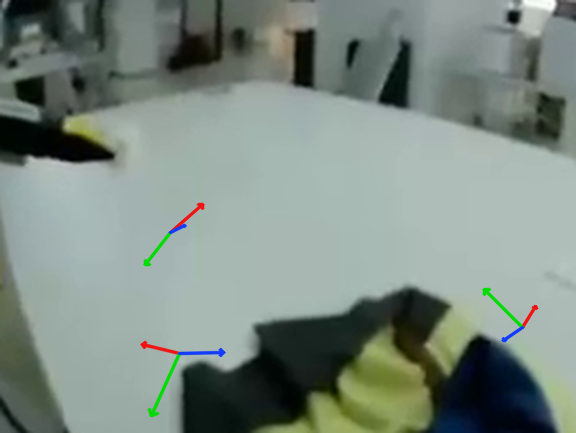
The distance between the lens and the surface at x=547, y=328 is 45.6 centimeters.
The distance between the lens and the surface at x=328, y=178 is 90.3 centimeters.
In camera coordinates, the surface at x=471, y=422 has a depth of 30.5 centimeters.
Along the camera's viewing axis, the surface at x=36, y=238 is 73.0 centimeters out.
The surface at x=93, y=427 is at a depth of 37.2 centimeters.
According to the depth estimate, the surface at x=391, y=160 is 100.2 centimeters from the camera.
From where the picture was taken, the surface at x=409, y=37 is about 281.1 centimeters away.
